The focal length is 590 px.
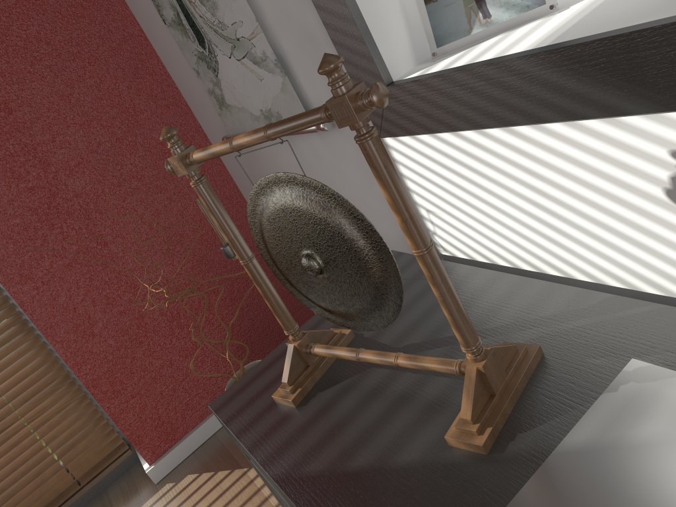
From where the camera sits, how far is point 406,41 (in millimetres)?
1052

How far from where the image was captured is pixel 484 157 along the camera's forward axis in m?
0.99

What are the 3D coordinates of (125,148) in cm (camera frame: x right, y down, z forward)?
(-72, -35, 198)

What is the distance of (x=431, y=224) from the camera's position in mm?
1257

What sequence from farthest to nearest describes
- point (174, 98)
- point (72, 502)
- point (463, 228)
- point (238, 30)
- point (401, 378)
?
point (72, 502) → point (174, 98) → point (238, 30) → point (463, 228) → point (401, 378)

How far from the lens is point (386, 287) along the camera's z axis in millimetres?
791

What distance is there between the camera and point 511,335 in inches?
35.0

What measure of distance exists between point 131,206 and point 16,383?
0.74 meters

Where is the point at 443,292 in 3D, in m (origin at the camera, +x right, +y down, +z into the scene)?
(0.13, 0.05, 0.72)

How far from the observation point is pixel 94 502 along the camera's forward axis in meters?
2.24

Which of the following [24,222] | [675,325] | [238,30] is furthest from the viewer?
[24,222]

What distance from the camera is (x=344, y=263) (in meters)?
0.80

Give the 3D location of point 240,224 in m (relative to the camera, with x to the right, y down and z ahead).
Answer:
(-0.37, -0.11, 2.21)

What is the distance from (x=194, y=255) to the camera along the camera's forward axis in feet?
7.01

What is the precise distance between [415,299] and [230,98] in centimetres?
89

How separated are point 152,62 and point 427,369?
1590mm

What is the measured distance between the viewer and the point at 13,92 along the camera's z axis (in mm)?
1798

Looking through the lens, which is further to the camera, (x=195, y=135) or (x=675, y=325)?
(x=195, y=135)

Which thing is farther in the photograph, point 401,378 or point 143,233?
point 143,233

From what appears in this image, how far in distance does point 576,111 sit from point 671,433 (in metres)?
0.40

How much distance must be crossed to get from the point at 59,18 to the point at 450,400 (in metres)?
1.72

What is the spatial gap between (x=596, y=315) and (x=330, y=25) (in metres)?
0.67

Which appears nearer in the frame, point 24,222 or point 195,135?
point 24,222
